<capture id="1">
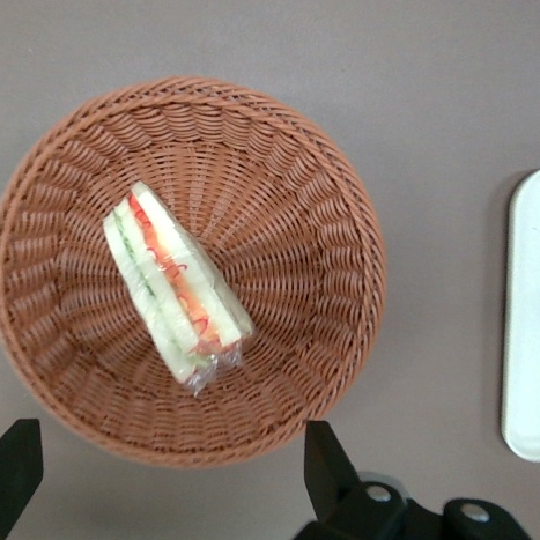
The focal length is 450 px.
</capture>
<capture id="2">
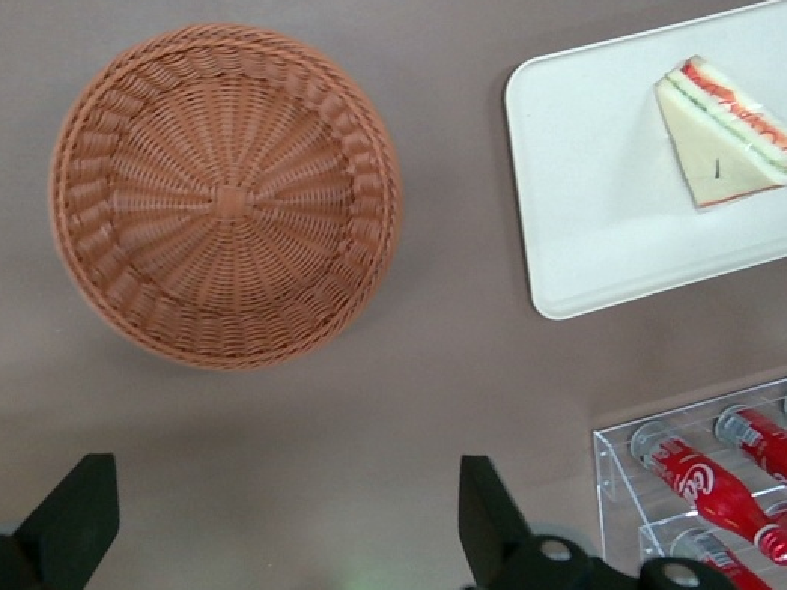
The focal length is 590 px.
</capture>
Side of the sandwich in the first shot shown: left.
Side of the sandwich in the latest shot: right.
